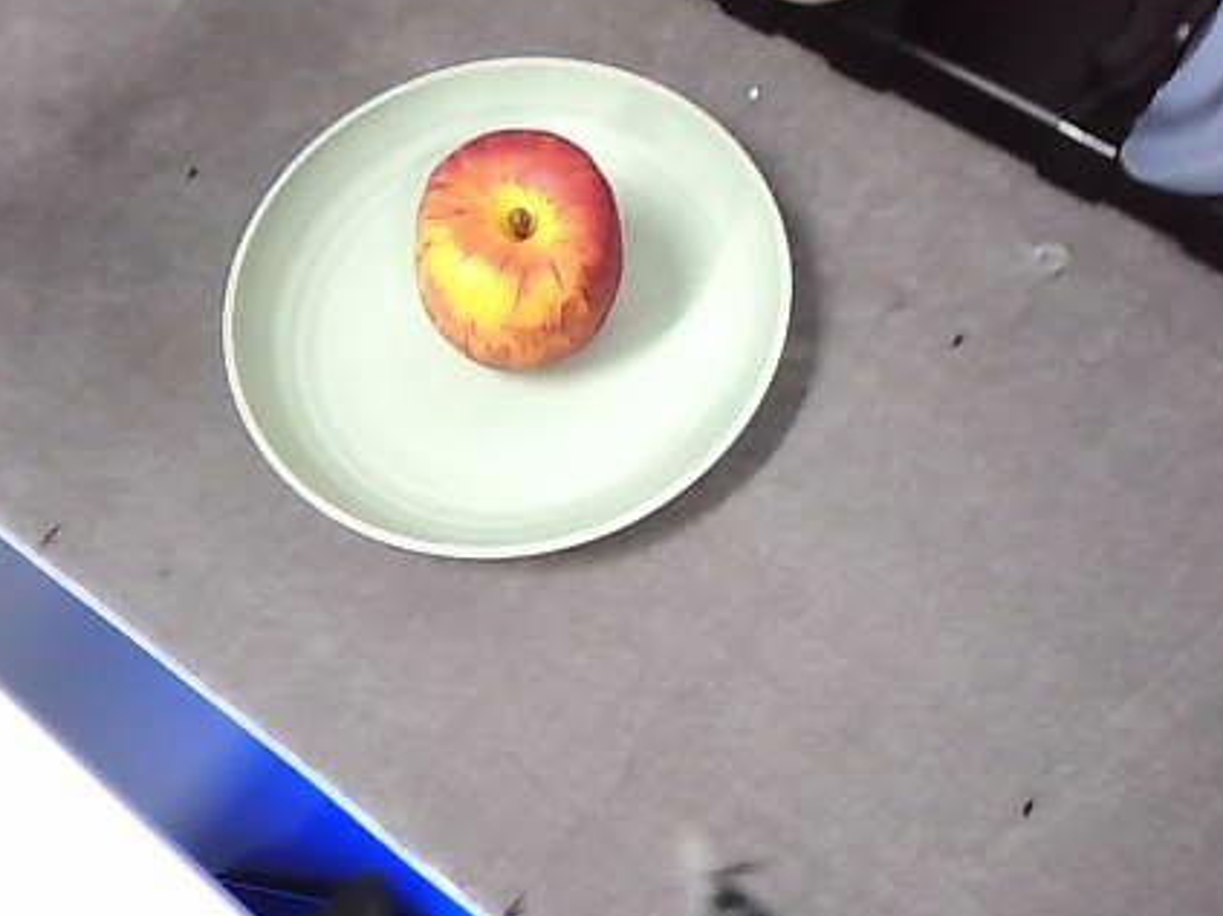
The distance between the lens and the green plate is 46 cm.
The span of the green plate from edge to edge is 20 cm.
